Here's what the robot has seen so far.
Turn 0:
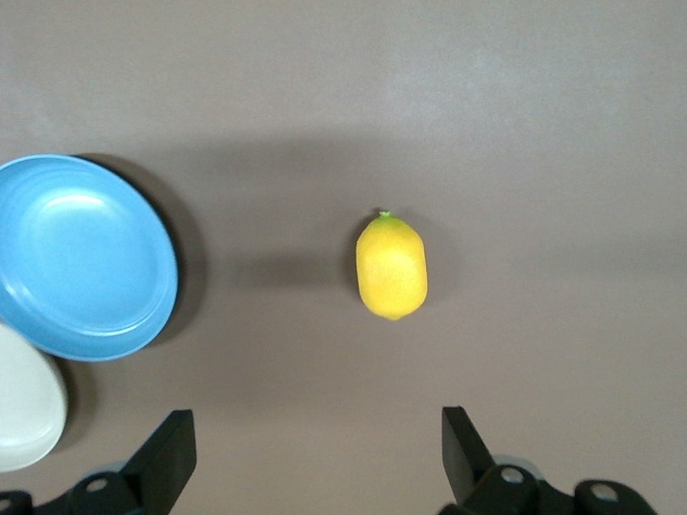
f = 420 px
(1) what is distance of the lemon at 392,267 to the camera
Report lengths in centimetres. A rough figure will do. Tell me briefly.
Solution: Somewhere near 33 cm.
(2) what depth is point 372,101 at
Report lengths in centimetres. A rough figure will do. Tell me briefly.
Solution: 34 cm or so.
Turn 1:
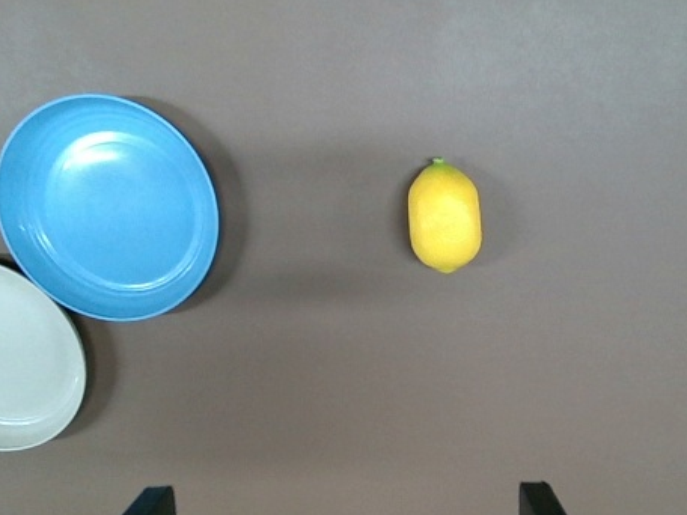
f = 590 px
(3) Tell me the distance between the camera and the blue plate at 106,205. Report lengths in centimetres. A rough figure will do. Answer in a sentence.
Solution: It's about 53 cm away.
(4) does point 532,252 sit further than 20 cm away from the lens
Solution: yep
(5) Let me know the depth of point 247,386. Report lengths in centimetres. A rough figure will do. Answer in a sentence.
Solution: That's 56 cm.
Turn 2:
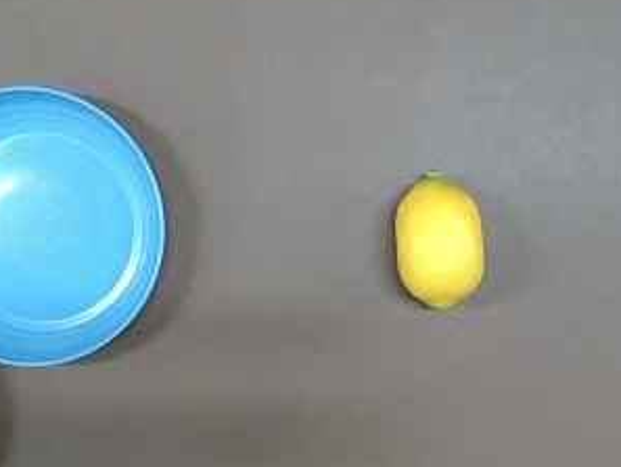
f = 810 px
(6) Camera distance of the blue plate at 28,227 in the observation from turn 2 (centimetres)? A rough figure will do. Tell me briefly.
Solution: Depth: 59 cm.
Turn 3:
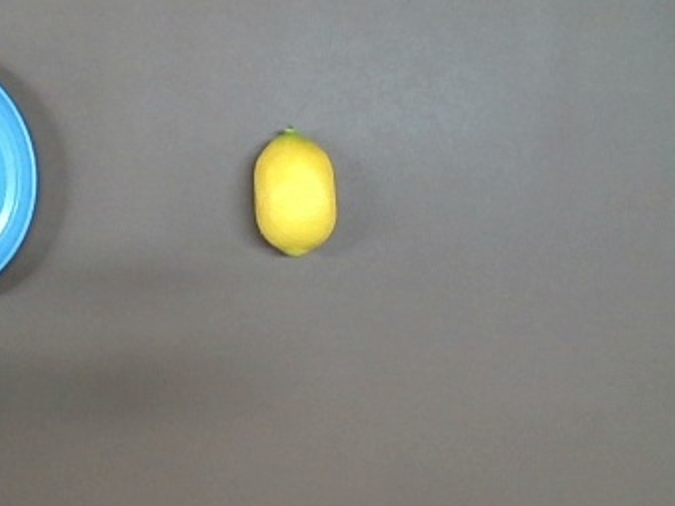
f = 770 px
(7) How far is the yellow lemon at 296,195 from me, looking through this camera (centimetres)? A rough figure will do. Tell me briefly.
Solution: 53 cm from the camera.
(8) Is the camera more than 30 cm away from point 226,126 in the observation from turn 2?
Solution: yep
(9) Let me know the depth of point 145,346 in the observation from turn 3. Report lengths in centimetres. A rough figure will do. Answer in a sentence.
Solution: I'd estimate 59 cm.
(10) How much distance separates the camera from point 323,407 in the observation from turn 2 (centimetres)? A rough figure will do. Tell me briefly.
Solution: Close to 58 cm.
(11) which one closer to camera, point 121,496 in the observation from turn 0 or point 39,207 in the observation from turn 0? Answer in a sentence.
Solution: Pretty sure it's point 121,496 in the observation from turn 0.
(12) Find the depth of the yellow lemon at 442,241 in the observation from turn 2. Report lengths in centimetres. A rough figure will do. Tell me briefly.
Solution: Roughly 52 cm.
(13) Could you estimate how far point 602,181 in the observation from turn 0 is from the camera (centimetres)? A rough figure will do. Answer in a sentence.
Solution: I'd say 35 cm.
